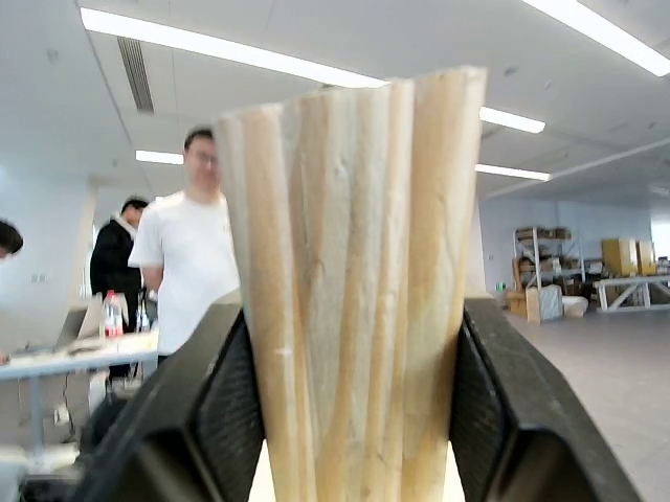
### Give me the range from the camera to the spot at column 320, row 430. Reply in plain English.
In camera coordinates, the spot at column 320, row 430 has a depth of 2.8 inches.

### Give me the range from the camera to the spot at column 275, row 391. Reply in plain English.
In camera coordinates, the spot at column 275, row 391 has a depth of 2.7 inches.

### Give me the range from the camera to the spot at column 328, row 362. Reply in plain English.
In camera coordinates, the spot at column 328, row 362 has a depth of 2.6 inches.

